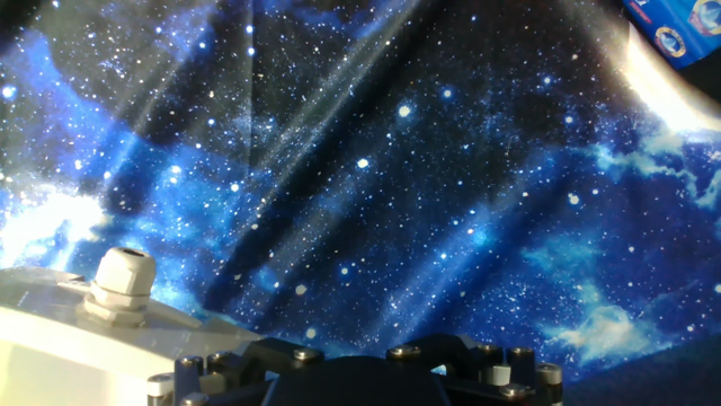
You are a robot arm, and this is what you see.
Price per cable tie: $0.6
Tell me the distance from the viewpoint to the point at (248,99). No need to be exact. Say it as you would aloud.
four hundred nineteen millimetres
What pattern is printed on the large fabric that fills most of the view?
A starry outer-space pattern
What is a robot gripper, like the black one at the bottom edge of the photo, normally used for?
It is used to grasp and hold objects so they can be moved.
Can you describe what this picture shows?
A black gripper at the bottom edge is in front of a wrinkled blue and black cloth with a space print, with a white object with a ribbed fitting at the lower left and a blue item in the top right corner.
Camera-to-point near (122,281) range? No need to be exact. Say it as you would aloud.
two hundred forty millimetres
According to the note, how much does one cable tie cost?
$0.6
